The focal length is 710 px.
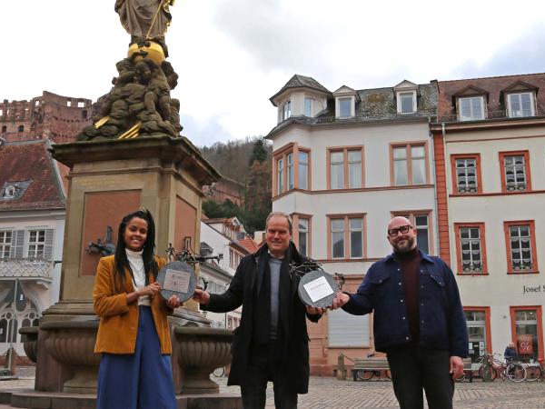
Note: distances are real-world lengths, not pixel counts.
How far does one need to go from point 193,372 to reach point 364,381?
57.7ft

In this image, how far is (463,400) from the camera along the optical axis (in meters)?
14.6

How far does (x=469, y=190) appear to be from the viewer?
30222 mm

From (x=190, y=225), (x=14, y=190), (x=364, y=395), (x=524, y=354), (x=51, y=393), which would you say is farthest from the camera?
(x=14, y=190)

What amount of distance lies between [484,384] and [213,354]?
55.6ft

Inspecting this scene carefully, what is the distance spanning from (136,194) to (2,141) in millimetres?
37048

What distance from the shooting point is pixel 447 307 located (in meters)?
4.38

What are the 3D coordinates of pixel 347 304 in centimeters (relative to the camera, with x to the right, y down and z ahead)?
(46, 61, 437)

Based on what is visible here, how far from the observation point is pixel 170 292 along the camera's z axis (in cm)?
414

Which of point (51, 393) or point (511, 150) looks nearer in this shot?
point (51, 393)

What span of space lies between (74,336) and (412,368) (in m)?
3.59

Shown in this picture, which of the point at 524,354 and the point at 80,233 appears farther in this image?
the point at 524,354

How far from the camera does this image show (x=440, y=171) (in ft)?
99.8

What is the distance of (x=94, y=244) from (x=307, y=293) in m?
4.31

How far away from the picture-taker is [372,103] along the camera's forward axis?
107 feet

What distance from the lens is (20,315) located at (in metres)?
33.8

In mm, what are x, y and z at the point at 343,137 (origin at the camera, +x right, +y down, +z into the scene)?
(3119, -2938, 31413)

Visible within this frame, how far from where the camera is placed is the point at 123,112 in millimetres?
8372

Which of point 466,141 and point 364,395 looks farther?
point 466,141

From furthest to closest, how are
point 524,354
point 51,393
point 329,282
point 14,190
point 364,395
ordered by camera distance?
1. point 14,190
2. point 524,354
3. point 364,395
4. point 51,393
5. point 329,282

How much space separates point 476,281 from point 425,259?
84.5ft

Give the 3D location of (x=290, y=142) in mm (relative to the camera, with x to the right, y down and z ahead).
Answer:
(773, -2756, 31435)

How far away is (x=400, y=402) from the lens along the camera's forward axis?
434 cm
